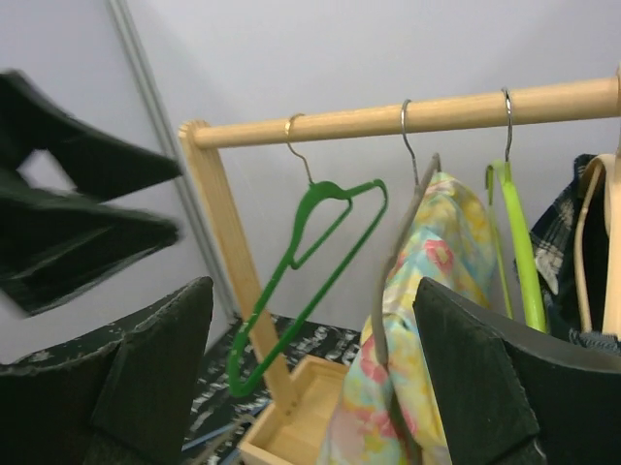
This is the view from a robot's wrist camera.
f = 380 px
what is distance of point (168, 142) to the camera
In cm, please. 92.1
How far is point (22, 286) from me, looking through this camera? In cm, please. 18.7
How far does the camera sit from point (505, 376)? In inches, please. 3.1
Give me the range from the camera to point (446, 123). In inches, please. 12.8
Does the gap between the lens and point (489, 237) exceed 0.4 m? yes
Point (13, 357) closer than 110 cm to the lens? yes
